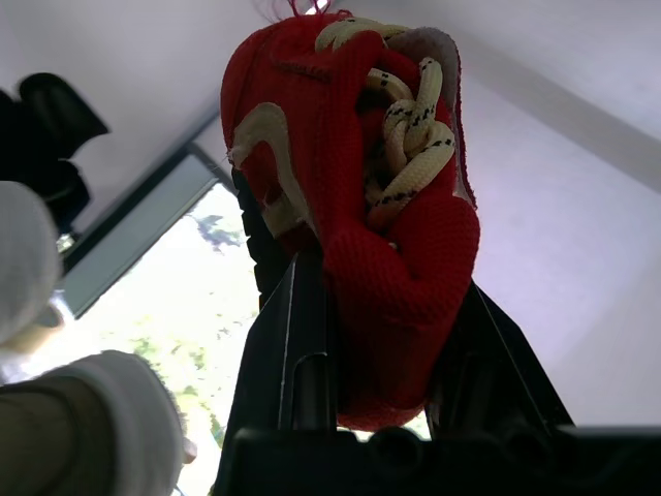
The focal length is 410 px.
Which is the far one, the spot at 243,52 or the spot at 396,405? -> the spot at 243,52
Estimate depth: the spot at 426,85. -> 7.5 centimetres
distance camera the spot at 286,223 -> 10.5 centimetres
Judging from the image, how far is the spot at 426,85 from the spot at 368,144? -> 1.6 centimetres
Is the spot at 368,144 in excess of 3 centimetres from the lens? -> yes
